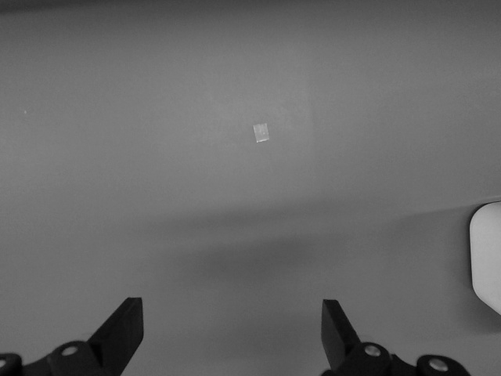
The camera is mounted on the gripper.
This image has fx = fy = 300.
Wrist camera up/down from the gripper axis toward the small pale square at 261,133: up
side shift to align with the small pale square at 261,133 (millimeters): right by 24
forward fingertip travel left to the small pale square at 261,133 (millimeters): 350
